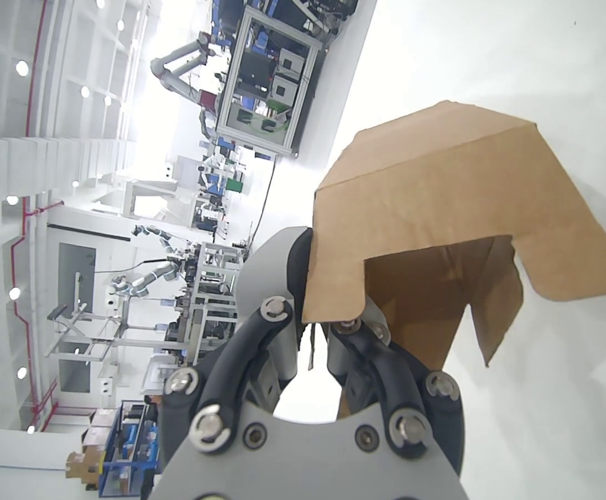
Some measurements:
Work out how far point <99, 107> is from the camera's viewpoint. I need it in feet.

roughly 24.0ft

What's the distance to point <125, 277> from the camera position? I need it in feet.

roughly 12.1ft

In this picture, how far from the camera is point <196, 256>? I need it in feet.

roughly 13.8ft

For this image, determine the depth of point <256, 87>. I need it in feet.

roughly 10.6ft

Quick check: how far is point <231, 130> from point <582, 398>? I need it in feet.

roughly 10.4ft

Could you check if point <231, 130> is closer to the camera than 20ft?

yes

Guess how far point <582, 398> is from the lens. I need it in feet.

roughly 0.4ft

